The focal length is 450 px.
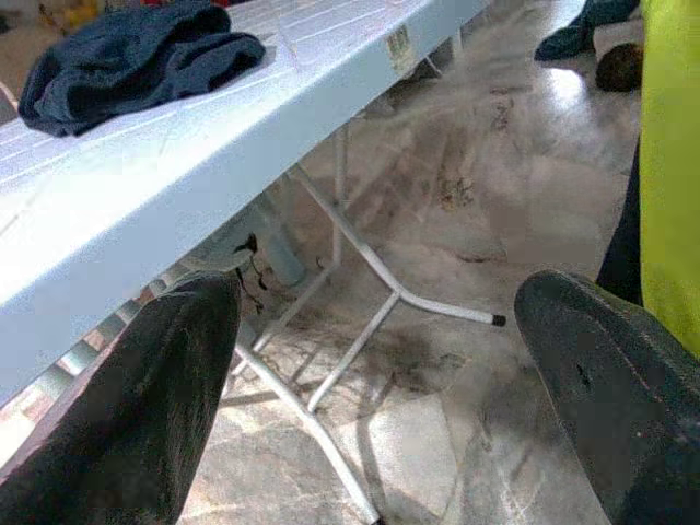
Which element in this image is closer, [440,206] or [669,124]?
[669,124]

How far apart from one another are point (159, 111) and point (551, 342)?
0.424m

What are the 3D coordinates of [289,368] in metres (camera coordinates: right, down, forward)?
(-0.161, 0.268, 1.114)

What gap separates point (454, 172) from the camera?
1.494 m

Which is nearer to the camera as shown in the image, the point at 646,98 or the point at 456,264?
the point at 646,98

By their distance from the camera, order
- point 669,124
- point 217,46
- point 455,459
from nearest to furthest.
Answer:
1. point 669,124
2. point 217,46
3. point 455,459

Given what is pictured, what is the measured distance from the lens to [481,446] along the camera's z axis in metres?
0.833

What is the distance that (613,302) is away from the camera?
75 millimetres

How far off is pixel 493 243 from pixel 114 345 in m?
1.205

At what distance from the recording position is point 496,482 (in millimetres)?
784

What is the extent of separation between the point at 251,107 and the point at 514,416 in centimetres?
77.3

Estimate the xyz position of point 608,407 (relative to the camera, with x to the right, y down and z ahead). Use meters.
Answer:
(0.040, 0.023, 0.070)

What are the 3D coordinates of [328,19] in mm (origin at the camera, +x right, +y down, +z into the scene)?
(-25, -243, 444)

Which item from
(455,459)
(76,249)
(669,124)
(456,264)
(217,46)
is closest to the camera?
(76,249)

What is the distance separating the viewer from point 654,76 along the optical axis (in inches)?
13.76

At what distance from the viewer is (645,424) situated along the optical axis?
6.2 centimetres

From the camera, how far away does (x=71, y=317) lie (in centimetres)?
23.9

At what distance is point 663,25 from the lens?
1.081ft

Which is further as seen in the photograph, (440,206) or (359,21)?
(440,206)

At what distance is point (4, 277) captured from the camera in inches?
9.58

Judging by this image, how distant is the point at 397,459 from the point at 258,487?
29.8 centimetres

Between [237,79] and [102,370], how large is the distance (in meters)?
0.389

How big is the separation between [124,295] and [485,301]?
0.928m
